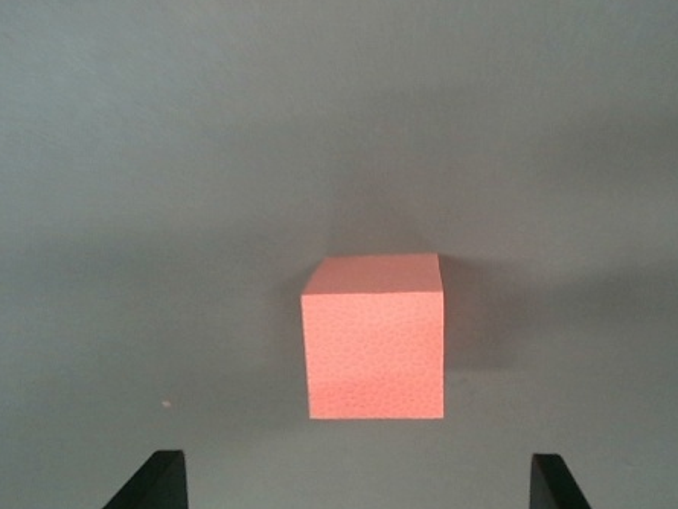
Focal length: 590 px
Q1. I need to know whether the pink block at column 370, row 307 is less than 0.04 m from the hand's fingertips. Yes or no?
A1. no

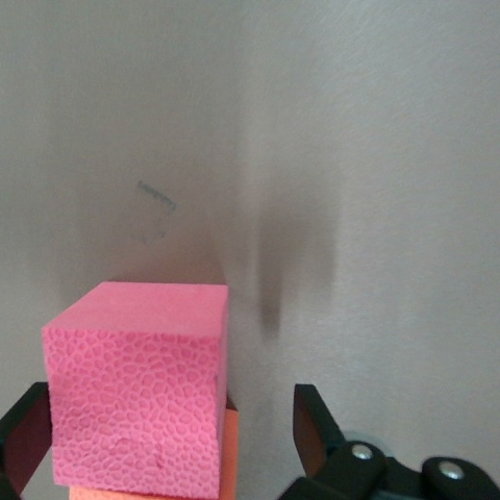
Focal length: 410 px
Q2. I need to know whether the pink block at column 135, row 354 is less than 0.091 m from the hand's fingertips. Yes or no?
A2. yes

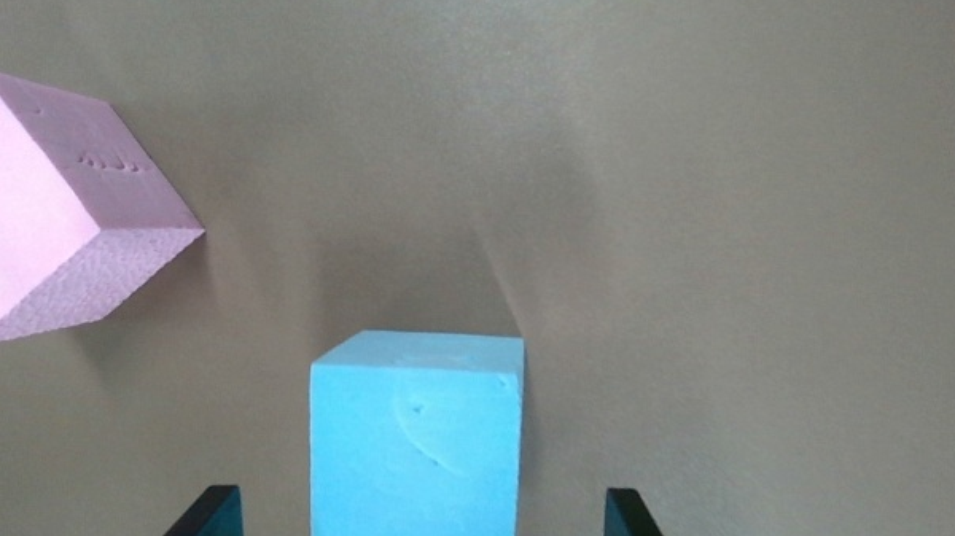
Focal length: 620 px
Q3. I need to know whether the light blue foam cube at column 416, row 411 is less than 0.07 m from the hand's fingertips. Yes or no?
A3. yes

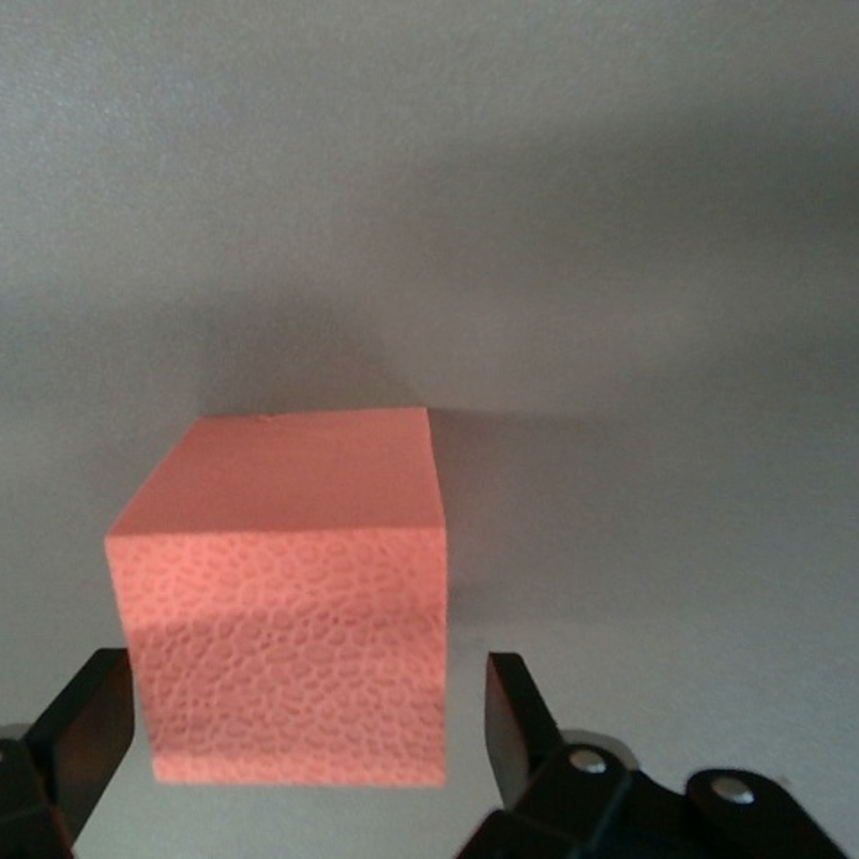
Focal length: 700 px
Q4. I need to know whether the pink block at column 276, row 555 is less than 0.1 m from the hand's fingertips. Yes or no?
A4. yes

